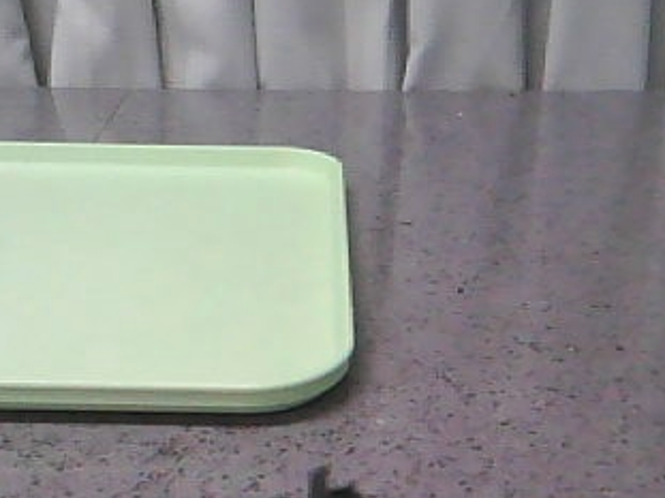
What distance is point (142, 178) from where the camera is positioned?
0.54 metres

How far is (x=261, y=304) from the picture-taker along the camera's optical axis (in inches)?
15.62

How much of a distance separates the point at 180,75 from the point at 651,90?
1.084 ft

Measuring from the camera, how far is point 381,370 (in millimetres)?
354

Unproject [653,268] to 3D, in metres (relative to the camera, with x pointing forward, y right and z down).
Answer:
(0.445, 0.133, 0.008)

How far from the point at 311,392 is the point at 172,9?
47.6 centimetres

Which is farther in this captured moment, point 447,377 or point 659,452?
point 447,377

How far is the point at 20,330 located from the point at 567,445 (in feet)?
0.63

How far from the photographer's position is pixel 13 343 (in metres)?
0.36

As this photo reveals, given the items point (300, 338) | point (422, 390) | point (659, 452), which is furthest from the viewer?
point (300, 338)

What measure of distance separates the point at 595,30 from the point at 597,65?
0.02m

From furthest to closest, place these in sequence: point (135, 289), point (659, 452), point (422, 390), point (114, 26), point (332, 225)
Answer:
point (114, 26) > point (332, 225) > point (135, 289) > point (422, 390) > point (659, 452)

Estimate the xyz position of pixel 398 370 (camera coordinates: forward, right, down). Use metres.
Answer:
(0.354, 0.022, 0.041)

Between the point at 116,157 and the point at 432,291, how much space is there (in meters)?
0.22

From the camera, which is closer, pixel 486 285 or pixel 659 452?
pixel 659 452

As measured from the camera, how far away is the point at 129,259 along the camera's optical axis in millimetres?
438

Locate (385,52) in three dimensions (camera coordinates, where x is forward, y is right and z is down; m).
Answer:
(0.736, 0.037, -0.136)

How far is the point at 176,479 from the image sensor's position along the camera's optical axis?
0.950ft

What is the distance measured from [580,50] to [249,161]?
0.30 m

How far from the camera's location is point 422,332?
0.38 metres

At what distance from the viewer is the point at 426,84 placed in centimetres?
74.7

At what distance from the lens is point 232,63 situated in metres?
0.74

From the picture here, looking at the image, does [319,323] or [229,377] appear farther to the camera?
[319,323]
